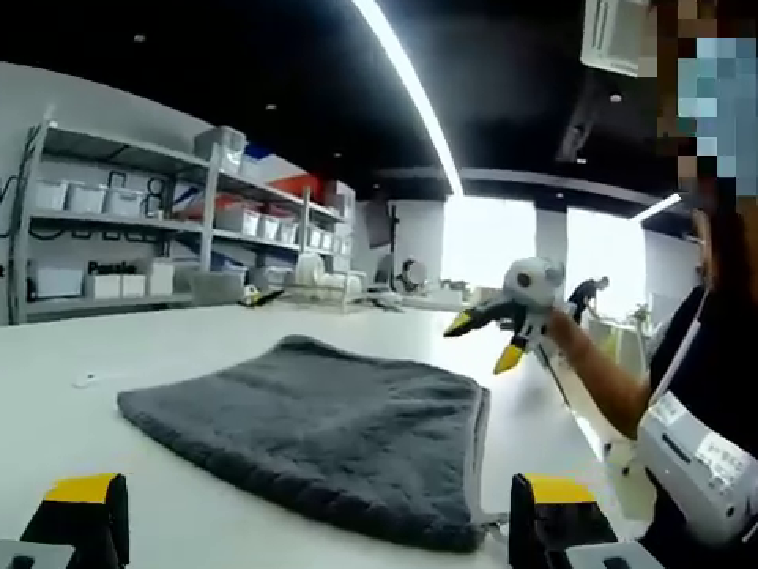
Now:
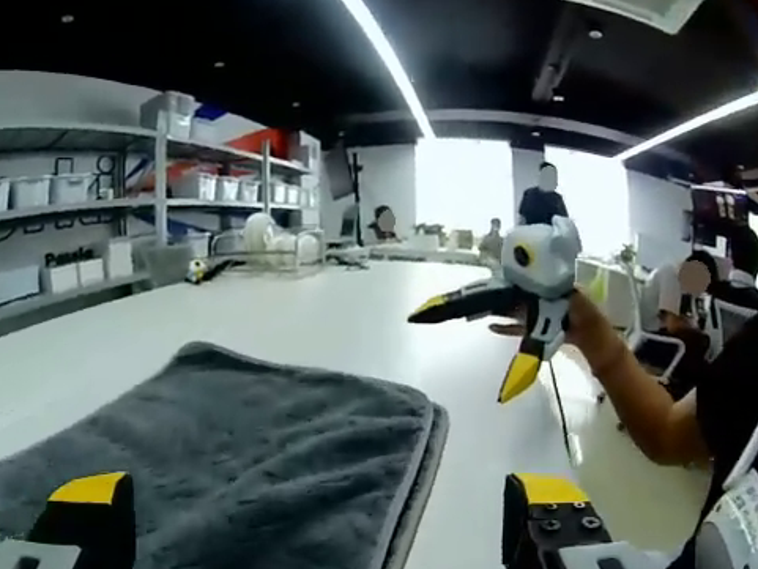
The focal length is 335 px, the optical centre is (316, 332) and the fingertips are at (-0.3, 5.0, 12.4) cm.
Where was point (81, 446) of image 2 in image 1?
[215, 389]
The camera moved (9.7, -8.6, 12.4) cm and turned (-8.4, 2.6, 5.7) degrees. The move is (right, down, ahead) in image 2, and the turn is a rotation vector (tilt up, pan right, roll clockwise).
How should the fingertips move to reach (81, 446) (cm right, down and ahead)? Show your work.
In image 1: (215, 389)
Lens distortion: too large to triangulate
Depth by eye ≈ 24.6 cm
Right of the camera ≈ -22.4 cm
Down from the camera ≈ 10.8 cm
From the fingertips = (right, down, depth) - fingertips = (-22.4, 10.8, 24.6) - (-0.3, 5.0, 12.4) = (-22.1, 5.8, 12.2) cm
Is that point where the fingertips would close? no
